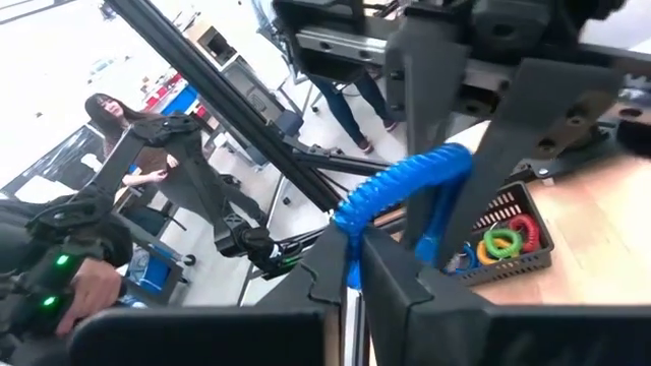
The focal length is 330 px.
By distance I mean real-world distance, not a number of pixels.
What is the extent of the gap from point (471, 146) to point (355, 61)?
52.9cm

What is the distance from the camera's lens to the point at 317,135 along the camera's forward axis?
11.498 ft

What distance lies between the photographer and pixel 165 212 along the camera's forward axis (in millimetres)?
3609

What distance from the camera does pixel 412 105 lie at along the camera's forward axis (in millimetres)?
134

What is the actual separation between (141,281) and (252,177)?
1593 millimetres

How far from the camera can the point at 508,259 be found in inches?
15.16

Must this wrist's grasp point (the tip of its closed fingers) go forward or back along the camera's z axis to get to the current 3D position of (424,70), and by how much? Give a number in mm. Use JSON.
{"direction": "forward", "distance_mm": 20}

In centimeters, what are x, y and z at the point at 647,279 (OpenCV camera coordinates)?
(32.4, 9.9, 32.8)

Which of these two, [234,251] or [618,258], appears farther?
[234,251]

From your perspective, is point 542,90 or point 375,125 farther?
point 375,125

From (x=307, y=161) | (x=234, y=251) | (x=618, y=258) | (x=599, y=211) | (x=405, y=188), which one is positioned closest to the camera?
(x=405, y=188)

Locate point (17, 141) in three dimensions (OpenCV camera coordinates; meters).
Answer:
(-2.862, -0.363, 3.061)

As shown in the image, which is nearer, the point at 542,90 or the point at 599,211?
the point at 542,90

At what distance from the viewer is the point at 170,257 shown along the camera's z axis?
323.5 cm

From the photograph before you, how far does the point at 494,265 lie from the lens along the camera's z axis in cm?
39.3

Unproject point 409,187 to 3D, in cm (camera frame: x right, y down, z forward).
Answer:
(2.9, 0.2, 11.1)

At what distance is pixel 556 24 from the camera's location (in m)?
0.116

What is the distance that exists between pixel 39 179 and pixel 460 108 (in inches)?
160.77

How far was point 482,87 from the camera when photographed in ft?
0.442

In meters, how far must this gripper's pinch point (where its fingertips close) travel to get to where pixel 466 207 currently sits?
0.048

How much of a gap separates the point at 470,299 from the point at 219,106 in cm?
47.4

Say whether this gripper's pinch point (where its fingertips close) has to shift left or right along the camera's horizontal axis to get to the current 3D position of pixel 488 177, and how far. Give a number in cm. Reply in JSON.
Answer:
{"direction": "right", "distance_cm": 5.2}

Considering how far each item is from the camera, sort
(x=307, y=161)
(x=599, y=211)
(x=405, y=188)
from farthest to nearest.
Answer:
(x=307, y=161) > (x=599, y=211) > (x=405, y=188)

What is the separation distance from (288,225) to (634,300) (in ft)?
8.168

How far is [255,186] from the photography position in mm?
3662

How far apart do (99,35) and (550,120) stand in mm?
4365

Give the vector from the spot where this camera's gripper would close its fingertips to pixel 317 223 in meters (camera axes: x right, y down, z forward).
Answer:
(-0.055, 0.296, 2.345)
